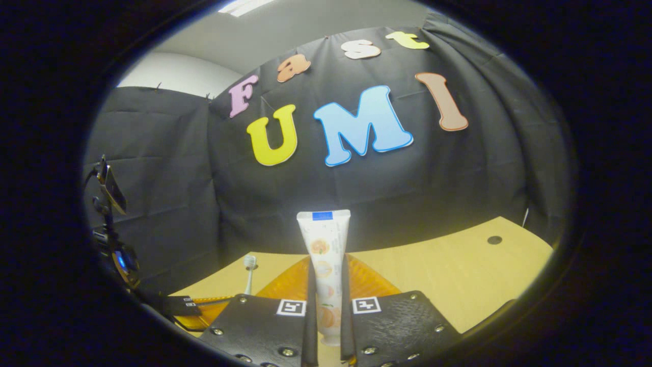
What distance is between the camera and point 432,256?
13.66 inches

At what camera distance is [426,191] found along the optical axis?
1.649 feet

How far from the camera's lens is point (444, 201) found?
47.9 cm

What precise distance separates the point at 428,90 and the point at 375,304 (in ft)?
2.42

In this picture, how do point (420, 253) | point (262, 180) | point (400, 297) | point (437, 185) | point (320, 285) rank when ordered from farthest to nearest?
point (262, 180), point (437, 185), point (420, 253), point (320, 285), point (400, 297)

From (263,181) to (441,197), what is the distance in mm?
787

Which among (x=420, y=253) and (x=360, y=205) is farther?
(x=360, y=205)

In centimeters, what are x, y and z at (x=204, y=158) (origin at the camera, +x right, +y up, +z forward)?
(-80.3, 22.3, 83.6)

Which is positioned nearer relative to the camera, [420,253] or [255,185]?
[420,253]

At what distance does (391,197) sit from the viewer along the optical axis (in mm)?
554

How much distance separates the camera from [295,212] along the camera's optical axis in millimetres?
716

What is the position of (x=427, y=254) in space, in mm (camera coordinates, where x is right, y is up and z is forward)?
(284, -212, 362)

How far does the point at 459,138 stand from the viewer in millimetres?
426

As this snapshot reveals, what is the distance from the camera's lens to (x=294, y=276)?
0.341 ft

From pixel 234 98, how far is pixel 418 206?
52.50 inches

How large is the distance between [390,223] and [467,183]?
35.1 centimetres

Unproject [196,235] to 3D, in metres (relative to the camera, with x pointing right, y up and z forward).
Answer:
(-0.774, -0.320, 0.703)

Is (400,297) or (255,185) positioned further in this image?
(255,185)

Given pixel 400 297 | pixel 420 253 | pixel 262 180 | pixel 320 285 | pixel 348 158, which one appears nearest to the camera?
pixel 400 297

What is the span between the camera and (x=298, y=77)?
2.263 ft

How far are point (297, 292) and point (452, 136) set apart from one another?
25.76 inches

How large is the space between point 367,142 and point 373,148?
3.6 centimetres

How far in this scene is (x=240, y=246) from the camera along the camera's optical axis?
2.483 feet
